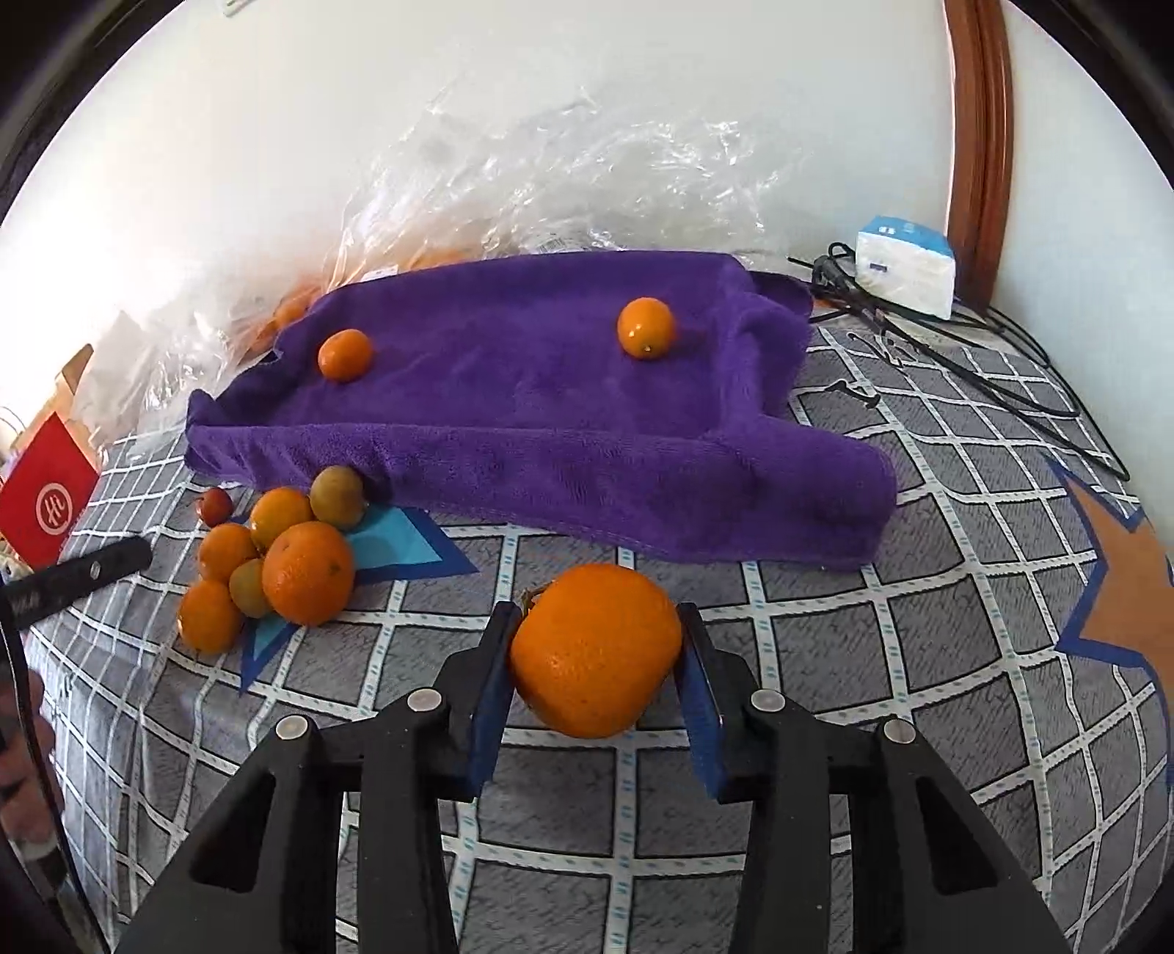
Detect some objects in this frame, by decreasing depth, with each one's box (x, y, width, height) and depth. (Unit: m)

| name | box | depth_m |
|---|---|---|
| clear plastic bag | [74, 100, 726, 360] | 0.319 |
| black cable | [789, 242, 342, 240] | 0.294 |
| white blue tissue pack | [856, 216, 99, 102] | 0.256 |
| orange fruit | [318, 329, 56, 54] | 0.250 |
| purple towel | [186, 252, 710, 316] | 0.226 |
| orange fruit | [617, 297, 60, 63] | 0.218 |
| orange fruit | [197, 487, 37, 41] | 0.183 |
| orange fruit | [249, 487, 65, 66] | 0.157 |
| orange fruit | [197, 522, 60, 62] | 0.148 |
| orange fruit | [261, 521, 93, 105] | 0.136 |
| orange fruit | [510, 564, 172, 174] | 0.089 |

